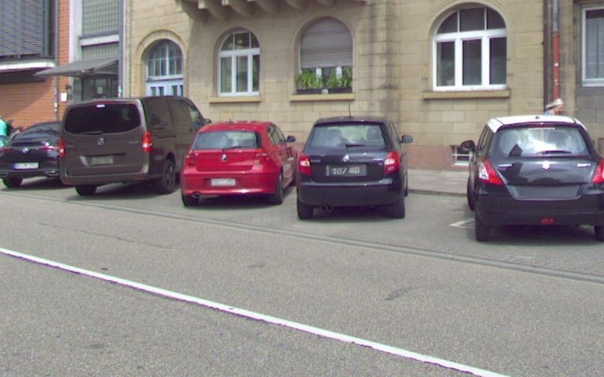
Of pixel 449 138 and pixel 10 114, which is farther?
pixel 10 114

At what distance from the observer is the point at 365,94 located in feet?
57.4

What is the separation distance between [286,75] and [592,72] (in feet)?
26.0

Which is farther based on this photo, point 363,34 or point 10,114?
point 10,114

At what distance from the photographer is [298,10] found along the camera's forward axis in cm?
1865

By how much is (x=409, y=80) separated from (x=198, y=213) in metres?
6.83

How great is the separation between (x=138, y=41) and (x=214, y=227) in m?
14.8

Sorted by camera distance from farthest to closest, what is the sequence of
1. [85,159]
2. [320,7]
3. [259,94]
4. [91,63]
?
[91,63] → [259,94] → [320,7] → [85,159]

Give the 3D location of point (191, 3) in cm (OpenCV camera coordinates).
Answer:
(-311, -508, 2090)

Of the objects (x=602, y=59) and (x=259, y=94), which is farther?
(x=259, y=94)

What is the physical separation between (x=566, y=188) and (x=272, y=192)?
17.2ft

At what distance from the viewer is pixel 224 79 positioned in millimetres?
21877

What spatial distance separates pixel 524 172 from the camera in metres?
8.74

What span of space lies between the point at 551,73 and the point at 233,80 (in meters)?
9.56

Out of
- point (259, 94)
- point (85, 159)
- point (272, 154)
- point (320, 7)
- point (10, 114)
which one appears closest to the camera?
point (272, 154)

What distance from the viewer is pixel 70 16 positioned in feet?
90.6

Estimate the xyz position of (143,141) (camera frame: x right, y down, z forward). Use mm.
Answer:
(-2922, -870, 14064)

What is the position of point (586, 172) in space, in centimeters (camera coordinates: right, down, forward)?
(335, -18, 869)

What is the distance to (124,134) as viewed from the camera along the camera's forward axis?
46.1ft

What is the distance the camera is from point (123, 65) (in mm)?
25243

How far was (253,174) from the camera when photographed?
40.5ft

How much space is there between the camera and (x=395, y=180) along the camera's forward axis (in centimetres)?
1068

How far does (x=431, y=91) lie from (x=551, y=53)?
9.93 feet
